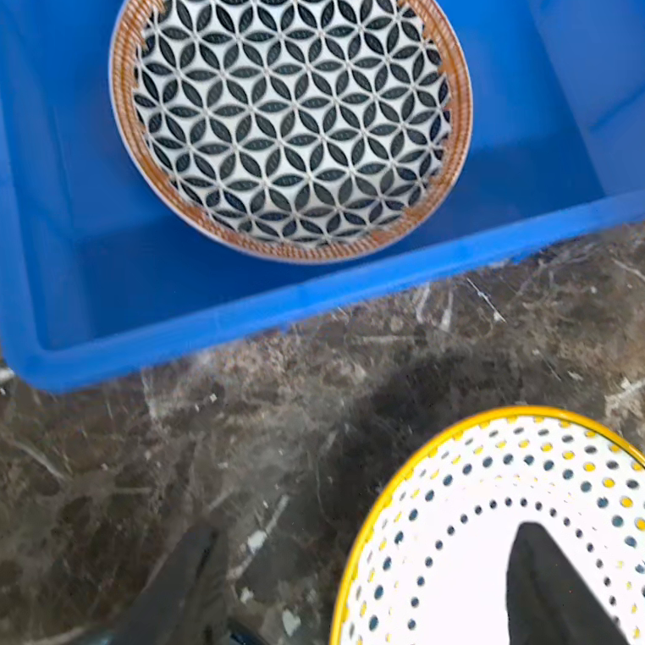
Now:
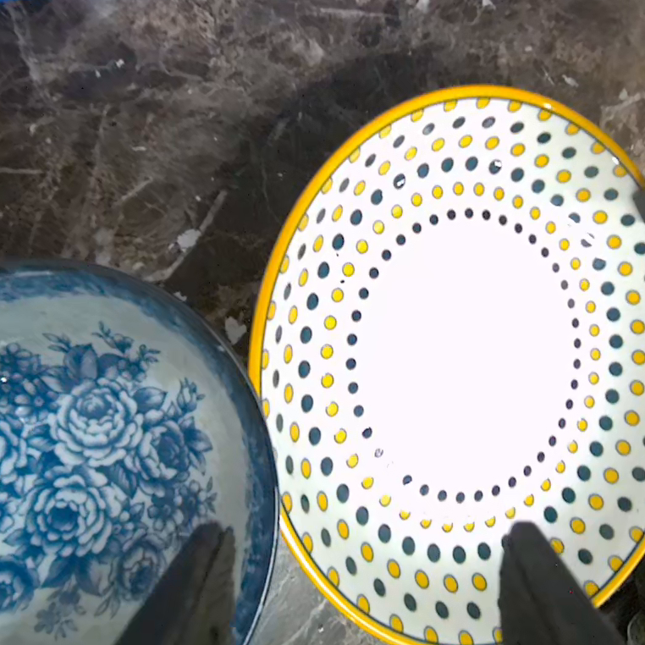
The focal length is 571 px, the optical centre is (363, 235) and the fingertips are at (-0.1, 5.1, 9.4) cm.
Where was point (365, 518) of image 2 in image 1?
out of view
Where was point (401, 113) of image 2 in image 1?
[446, 436]
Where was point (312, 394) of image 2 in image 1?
out of view
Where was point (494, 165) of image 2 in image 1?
[528, 458]
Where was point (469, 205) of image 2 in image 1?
[508, 494]
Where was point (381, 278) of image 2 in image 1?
[434, 565]
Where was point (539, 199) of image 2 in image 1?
[570, 485]
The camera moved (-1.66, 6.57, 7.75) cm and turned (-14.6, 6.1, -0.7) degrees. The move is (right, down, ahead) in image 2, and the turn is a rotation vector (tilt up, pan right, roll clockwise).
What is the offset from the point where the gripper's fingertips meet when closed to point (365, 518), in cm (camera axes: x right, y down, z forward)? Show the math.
Same point in image 1: out of view, so can't triangulate
Depth ≈ 22.3 cm
Right of the camera ≈ 0.1 cm
Down from the camera ≈ 10.3 cm
Offset = (right, down, depth) − fingertips = (0.1, 10.3, 22.3) − (-0.1, 5.1, 9.4) = (0.2, 5.2, 12.9) cm
Between the fingers? no
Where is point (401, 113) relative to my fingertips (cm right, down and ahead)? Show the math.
Same point in image 1: (446, 436)
Lens distortion: small, but non-square pixels can throw off triangulation
Depth ≈ 21.2 cm
Right of the camera ≈ 1.4 cm
Down from the camera ≈ -4.2 cm
Offset = (right, down, depth) − fingertips = (1.4, -4.2, 21.2) − (-0.1, 5.1, 9.4) = (1.5, -9.3, 11.8) cm
Between the fingers? no
